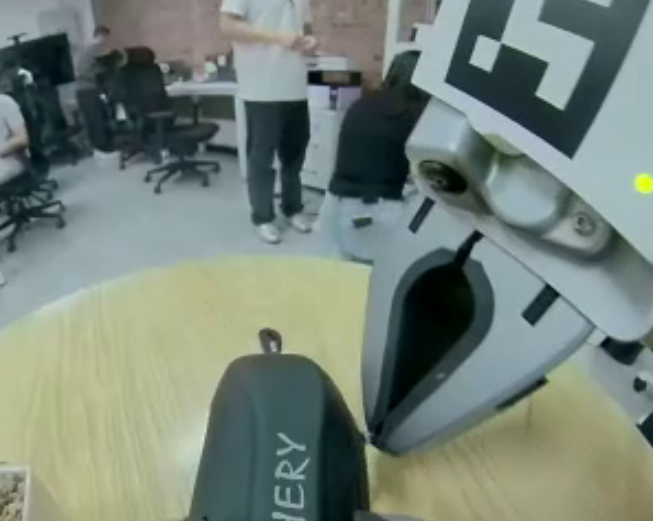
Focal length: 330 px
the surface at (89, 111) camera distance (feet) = 10
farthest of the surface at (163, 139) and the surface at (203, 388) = surface at (163, 139)
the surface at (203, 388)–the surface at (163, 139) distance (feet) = 10
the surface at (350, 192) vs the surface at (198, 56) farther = surface at (198, 56)
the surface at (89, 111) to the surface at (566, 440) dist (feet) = 14
